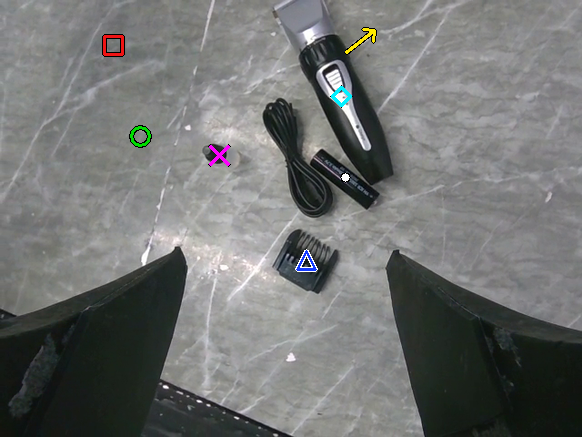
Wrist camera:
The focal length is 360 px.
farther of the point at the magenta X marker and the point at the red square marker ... The point at the red square marker.
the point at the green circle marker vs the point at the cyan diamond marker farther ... The point at the green circle marker.
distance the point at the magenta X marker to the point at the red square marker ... 191 mm.
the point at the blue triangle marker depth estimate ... 322 mm.
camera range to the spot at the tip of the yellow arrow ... 316 mm.
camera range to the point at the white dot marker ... 306 mm.
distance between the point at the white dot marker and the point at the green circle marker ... 216 mm.
